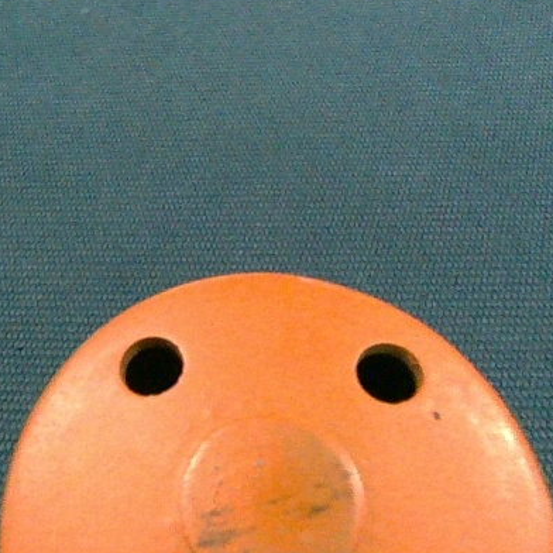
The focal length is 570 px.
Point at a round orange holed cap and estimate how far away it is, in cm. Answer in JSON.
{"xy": [267, 462], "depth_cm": 6.7}
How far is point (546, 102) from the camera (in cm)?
19.3
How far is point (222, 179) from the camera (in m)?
0.18
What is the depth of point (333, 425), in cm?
6.8
